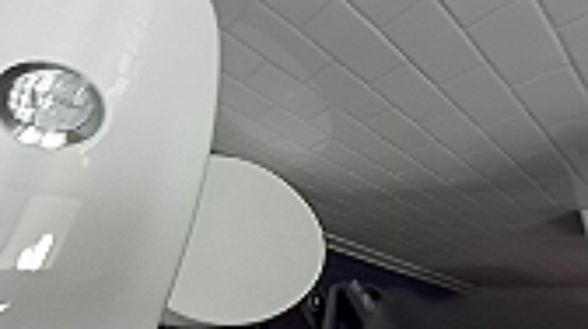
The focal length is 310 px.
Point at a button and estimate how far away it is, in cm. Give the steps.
Location: (50, 103)
Opposite edges: (52, 64), (52, 145)
Size in pixels = 145 - 64 = 81 px
Actual size ≈ 5.3 cm
Distance from the camera = focal length · actual size / size in pixels = 310 · 5.3 / 81 = 20.3 cm
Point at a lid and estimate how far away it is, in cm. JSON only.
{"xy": [250, 246], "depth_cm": 72.0}
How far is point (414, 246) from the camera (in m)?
1.433
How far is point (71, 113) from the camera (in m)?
0.205
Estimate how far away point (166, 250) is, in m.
0.223
